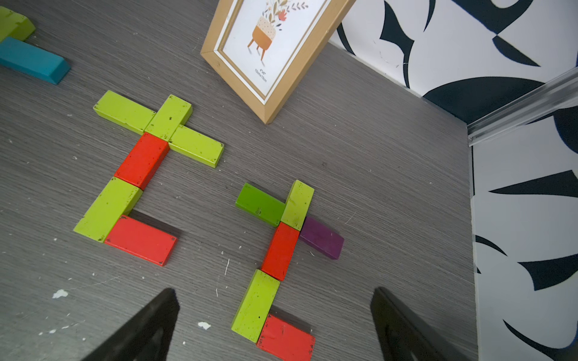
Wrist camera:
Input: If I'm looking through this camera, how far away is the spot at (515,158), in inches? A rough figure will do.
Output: 15 inches
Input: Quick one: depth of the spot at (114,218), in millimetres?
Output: 207 millimetres
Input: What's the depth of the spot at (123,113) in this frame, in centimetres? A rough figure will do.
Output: 25 centimetres
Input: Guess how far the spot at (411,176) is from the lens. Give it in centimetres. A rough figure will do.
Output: 35 centimetres
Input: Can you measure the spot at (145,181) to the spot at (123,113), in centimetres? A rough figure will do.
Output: 9 centimetres
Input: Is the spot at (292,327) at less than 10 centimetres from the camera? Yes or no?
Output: no
